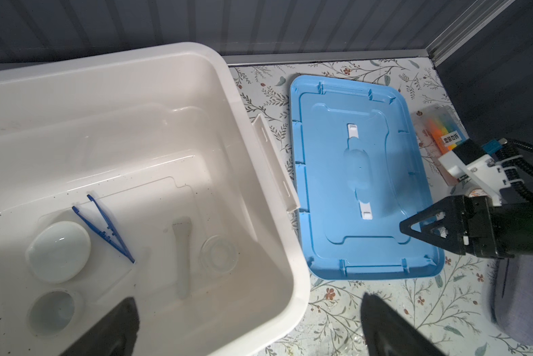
1. Say how the jaws should travel, in their own frame, to arrive at the white bin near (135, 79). Roughly is fine.
The white bin is 4 inches left, 3 inches up and 6 inches forward.
2. The pestle, left or right of the fingertips, and how much? Roughly is fine.
3 inches left or so.
3. From the tips of the fingers, how far forward along the approach axis is the pestle? Roughly is fine.
Approx. 7 inches.
